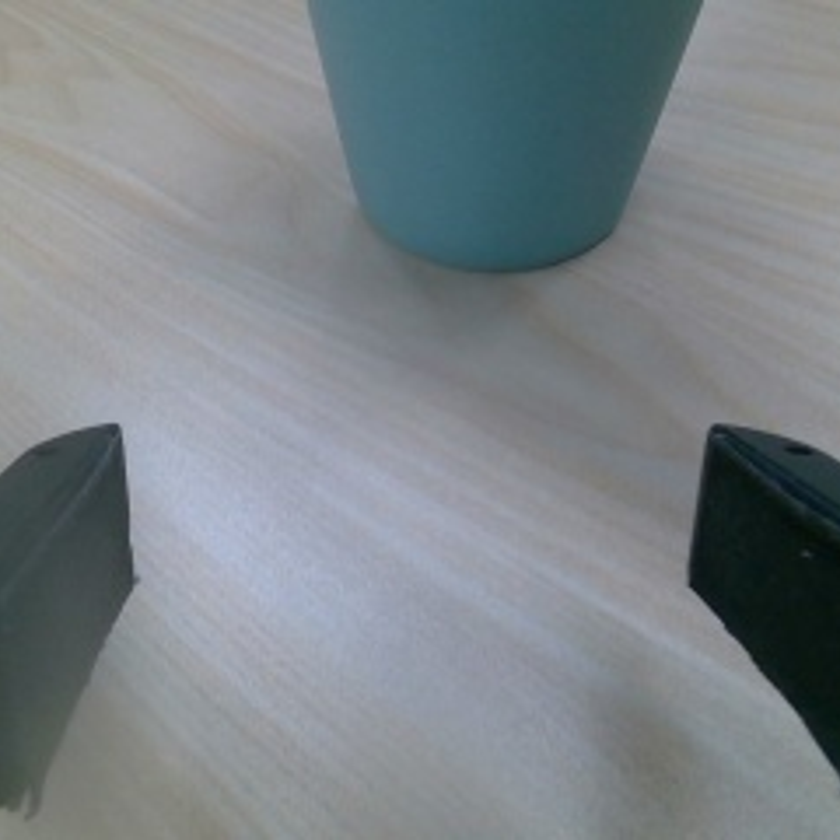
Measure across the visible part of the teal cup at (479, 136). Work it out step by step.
True size ~ 6.5 cm
Edge pixels: (341, 136), (649, 136)
Size in pixels = 649 - 341 = 308 px
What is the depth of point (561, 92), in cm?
13.7
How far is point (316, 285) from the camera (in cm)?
18.5
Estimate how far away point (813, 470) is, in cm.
8.1
